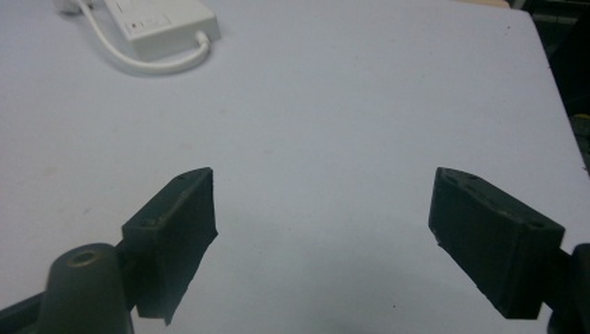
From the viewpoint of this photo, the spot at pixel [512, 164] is 19.7 cm away.
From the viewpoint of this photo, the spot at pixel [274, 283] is 14.9 cm away.
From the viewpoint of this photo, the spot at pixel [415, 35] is 31.1 cm away.
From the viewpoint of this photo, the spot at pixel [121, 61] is 27.3 cm away.
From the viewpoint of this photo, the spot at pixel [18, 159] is 20.6 cm away.
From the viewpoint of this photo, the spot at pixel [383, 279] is 15.0 cm away.
